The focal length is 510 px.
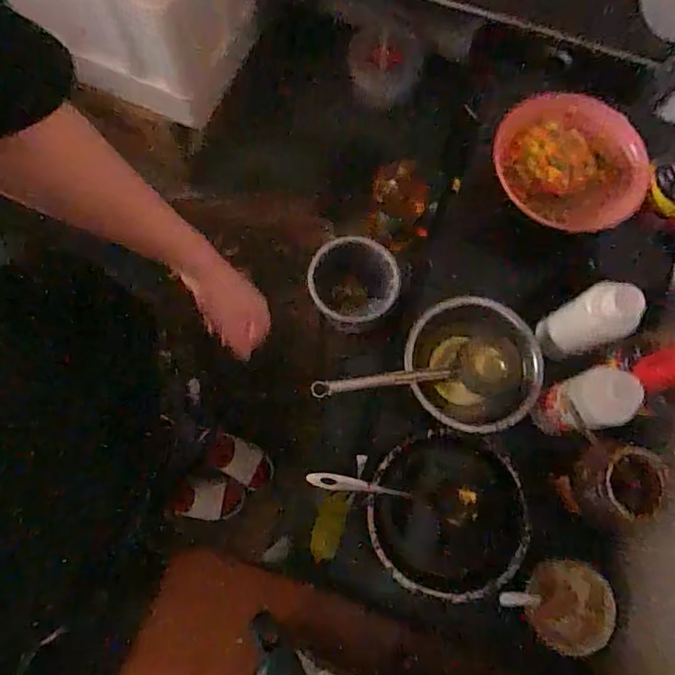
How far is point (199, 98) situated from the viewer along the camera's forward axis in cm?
121.1

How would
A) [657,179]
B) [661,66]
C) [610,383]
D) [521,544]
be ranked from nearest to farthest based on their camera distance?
[610,383]
[521,544]
[657,179]
[661,66]

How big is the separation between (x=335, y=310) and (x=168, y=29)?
2.422 feet

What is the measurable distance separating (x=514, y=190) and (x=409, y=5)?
601 mm

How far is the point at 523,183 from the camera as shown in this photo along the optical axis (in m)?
0.835

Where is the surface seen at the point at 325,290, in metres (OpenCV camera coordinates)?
(-0.032, -0.124, 1.334)

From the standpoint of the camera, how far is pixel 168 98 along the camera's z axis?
1200mm

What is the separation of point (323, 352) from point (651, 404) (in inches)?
29.15

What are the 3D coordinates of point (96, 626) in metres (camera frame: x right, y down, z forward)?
(-0.319, 0.384, 0.673)

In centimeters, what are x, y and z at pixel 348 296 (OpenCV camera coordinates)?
(2.8, -10.8, 133.6)

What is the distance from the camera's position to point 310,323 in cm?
131.7

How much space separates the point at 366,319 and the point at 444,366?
55.9cm

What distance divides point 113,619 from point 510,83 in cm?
134.0

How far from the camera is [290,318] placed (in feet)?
4.366

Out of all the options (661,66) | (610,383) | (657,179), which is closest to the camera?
(610,383)

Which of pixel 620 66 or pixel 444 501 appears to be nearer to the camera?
pixel 444 501

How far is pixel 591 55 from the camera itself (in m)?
1.109

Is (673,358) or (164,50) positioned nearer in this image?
(673,358)

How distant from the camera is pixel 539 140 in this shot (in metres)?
0.822

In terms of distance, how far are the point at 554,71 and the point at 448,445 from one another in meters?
0.941

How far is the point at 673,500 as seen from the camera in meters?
0.657

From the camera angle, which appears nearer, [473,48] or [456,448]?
[456,448]

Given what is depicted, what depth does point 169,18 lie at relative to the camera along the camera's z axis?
3.569 ft
